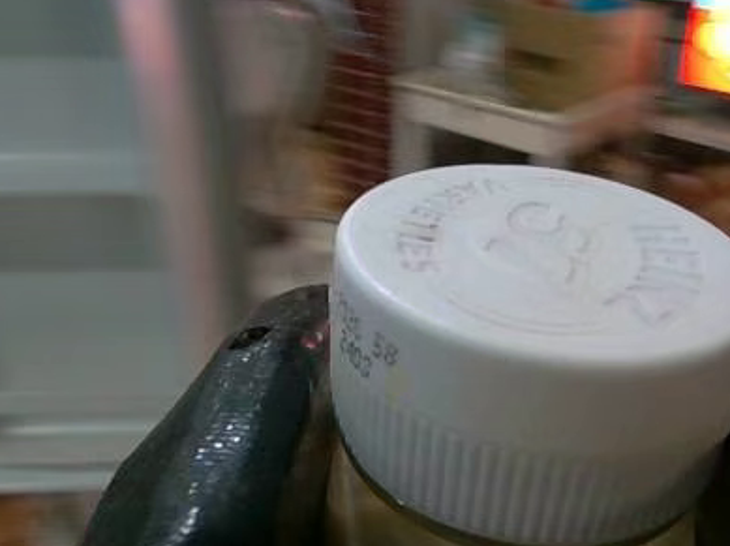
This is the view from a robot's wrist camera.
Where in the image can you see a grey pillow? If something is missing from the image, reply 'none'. none
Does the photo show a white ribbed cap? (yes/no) yes
